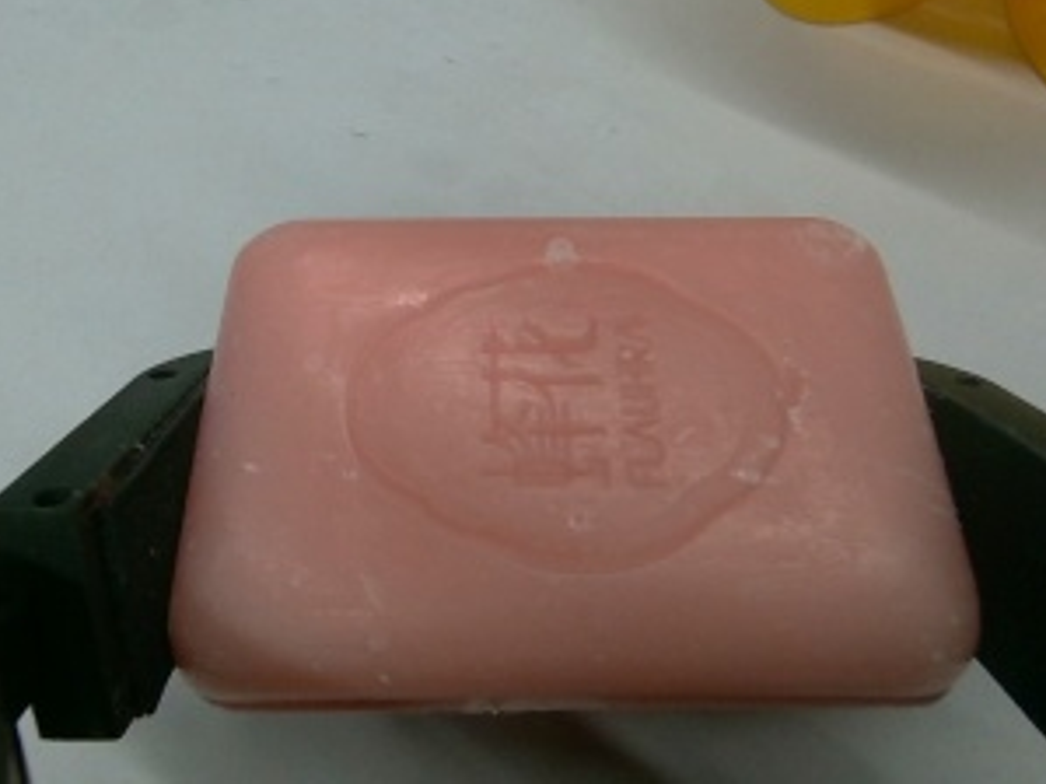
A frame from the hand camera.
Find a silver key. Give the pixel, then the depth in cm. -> I don't see the silver key anywhere in the frame.
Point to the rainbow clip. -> I can't tell, because I don't see any rainbow clip.
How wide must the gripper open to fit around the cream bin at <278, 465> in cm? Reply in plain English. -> I don't see the cream bin anywhere in the frame.
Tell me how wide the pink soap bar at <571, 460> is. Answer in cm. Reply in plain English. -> The pink soap bar at <571, 460>: about 4.8 centimetres.
